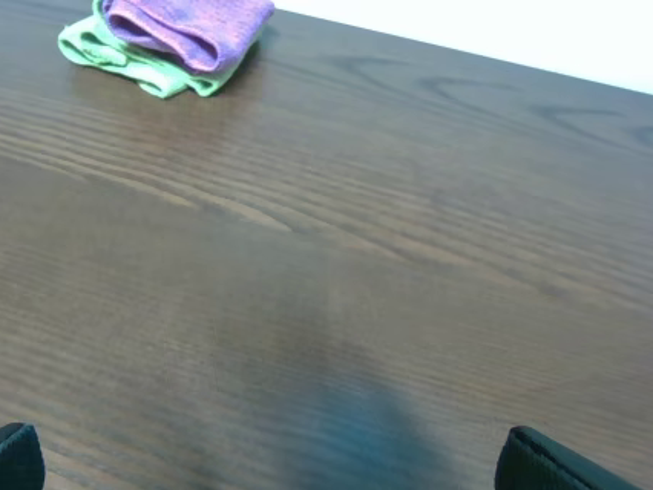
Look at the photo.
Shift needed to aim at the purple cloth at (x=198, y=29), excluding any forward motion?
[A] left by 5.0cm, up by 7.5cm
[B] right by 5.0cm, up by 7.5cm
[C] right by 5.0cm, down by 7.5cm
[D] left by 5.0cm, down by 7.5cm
A
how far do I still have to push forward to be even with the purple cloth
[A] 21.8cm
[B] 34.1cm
B
